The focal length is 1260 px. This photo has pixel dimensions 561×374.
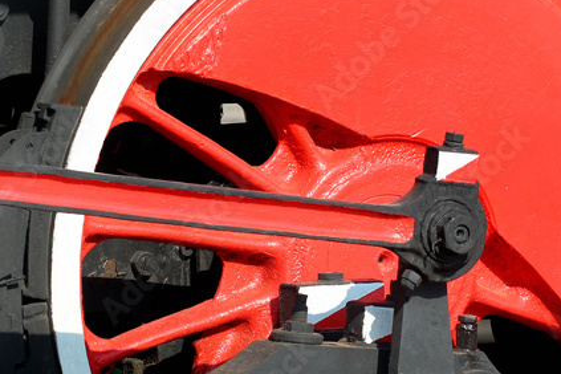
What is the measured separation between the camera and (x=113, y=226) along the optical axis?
221 cm

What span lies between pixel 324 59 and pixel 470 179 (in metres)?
0.37

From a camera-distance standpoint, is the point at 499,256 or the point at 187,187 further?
the point at 499,256

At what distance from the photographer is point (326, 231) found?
2.03 meters

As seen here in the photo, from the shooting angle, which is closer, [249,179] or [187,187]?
[187,187]

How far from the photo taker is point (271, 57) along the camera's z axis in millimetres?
2255

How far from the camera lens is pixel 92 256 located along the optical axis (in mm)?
2585

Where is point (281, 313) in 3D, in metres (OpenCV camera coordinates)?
(0.00, 0.22, 2.22)

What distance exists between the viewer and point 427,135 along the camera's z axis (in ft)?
7.78

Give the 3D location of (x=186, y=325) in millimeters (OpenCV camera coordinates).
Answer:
(-169, 249, 2266)

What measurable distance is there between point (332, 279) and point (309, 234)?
9.7 inches

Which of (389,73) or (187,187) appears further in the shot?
(389,73)

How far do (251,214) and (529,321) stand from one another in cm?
81

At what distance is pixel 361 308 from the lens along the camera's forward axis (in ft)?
7.23

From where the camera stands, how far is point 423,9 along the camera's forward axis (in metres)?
2.34

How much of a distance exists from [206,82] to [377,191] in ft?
1.26

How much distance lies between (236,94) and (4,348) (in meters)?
0.61

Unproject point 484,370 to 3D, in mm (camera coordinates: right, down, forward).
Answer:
(367, 330, 2249)

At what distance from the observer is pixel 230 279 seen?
7.70 ft

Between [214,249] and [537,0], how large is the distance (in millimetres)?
784

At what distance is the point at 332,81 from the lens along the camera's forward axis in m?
2.30
